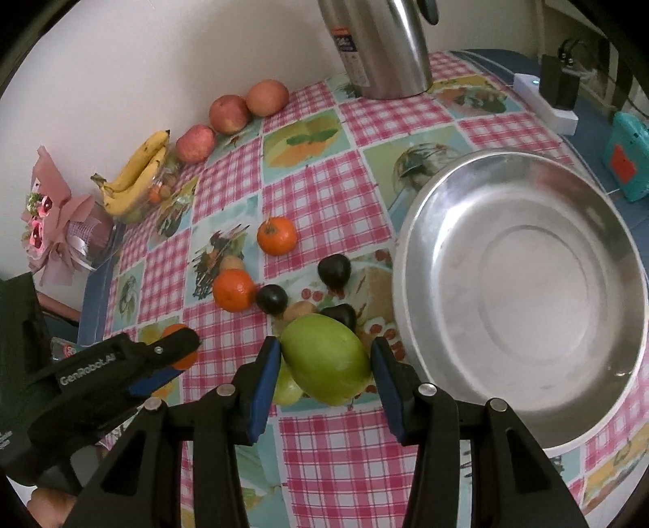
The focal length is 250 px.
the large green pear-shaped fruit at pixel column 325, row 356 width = 3.7 cm
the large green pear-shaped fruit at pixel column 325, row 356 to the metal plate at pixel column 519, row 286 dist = 15.2 cm
